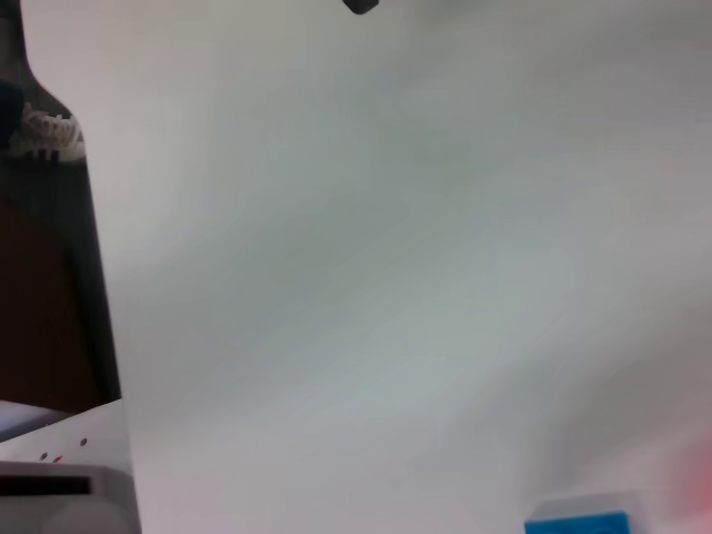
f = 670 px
1. camera to the spot at column 224, row 81 distance pls
The depth is 0.317 m.
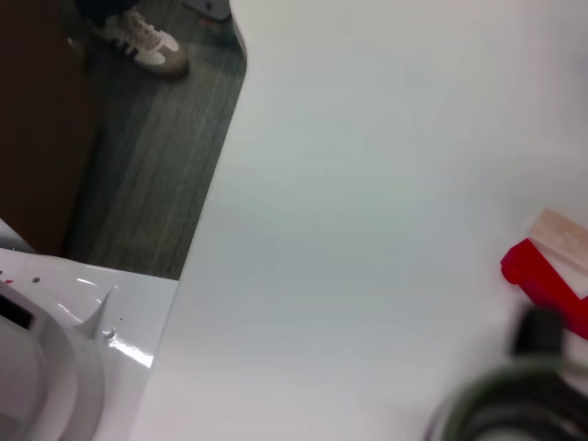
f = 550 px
2. camera to the spot at column 440, row 170 distance pls
The depth is 0.268 m.
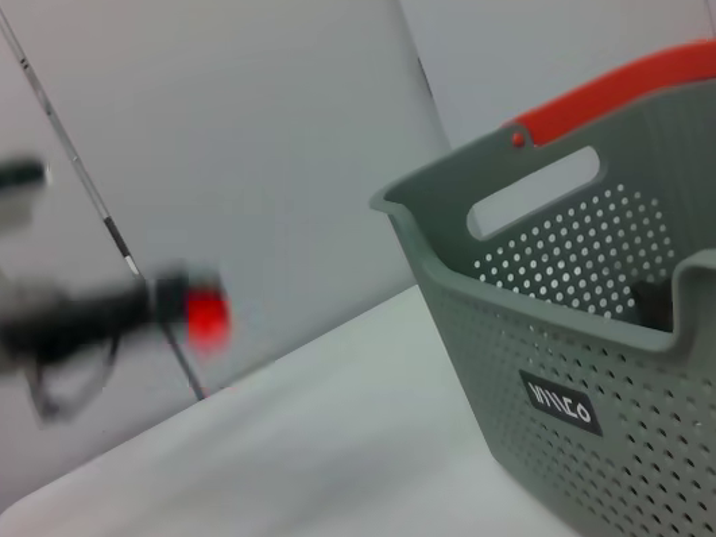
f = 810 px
3. camera to the spot at column 198, row 177 distance pls
The depth is 0.856 m.
